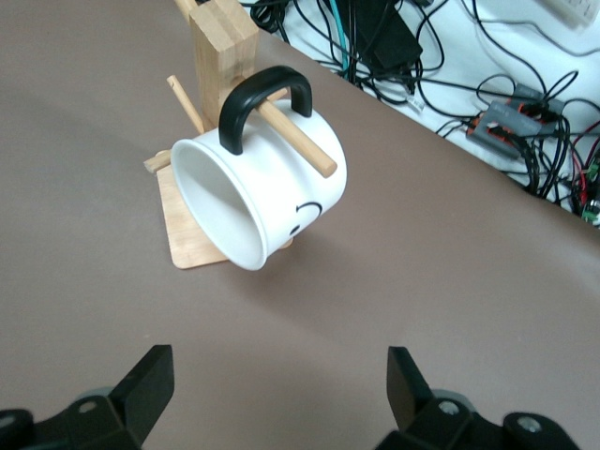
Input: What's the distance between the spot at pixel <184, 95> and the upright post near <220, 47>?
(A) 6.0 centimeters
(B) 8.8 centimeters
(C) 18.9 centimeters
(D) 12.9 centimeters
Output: (C)
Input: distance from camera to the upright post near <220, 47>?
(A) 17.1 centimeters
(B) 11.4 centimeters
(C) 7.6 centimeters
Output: (A)
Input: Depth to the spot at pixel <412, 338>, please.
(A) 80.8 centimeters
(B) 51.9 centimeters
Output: (B)
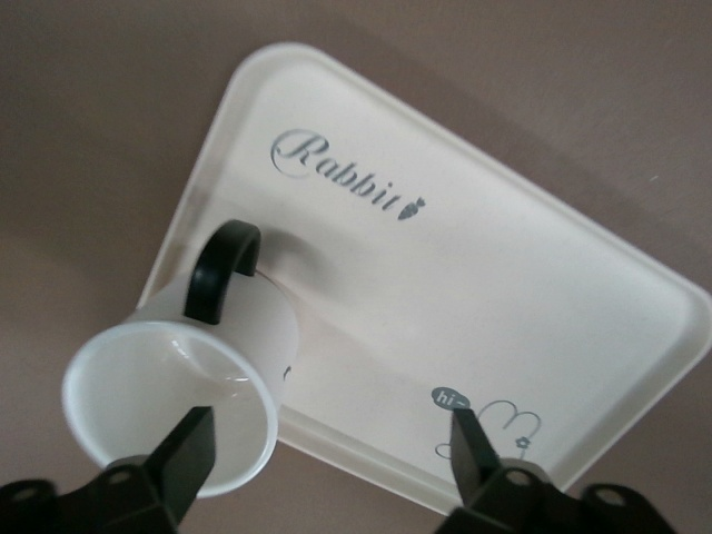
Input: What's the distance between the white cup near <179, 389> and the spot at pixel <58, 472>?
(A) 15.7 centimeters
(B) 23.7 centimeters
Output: (A)
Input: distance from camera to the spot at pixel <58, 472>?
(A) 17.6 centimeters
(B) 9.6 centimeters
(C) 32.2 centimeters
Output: (C)
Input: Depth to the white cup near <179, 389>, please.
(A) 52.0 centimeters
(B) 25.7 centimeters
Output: (B)
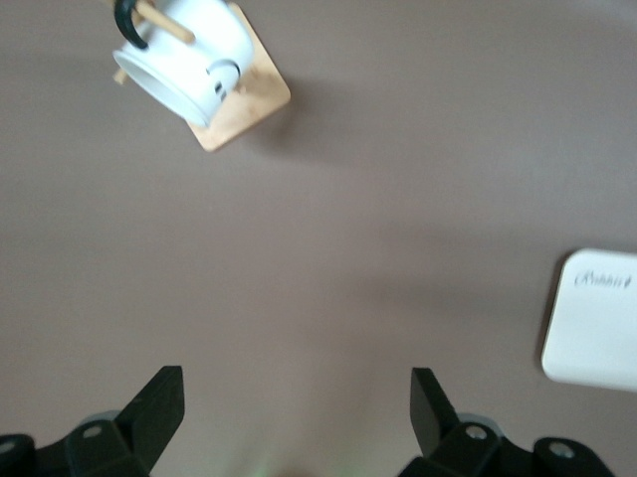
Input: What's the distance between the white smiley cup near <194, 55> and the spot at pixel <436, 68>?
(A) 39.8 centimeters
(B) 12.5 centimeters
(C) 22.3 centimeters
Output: (A)
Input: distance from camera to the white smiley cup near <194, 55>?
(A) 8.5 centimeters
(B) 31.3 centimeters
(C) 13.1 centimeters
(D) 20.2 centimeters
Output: (B)
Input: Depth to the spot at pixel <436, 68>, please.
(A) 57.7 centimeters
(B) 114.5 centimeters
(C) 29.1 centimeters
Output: (A)
